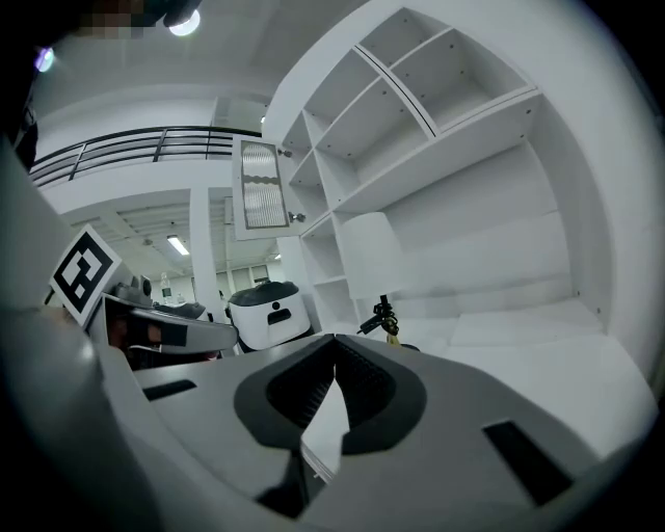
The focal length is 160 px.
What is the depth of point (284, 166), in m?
0.785
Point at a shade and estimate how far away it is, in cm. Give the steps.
Position in the image: (372, 258)
Edges: (363, 214), (381, 294)
Size in the image = √((381 − 363)² + (294 − 214)²) = 82 px
Actual size ≈ 16.6 cm
Distance from the camera = focal length × actual size / size in the image = 160 × 16.6 / 82 = 32.4 cm
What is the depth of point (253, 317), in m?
0.884
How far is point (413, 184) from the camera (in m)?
0.451
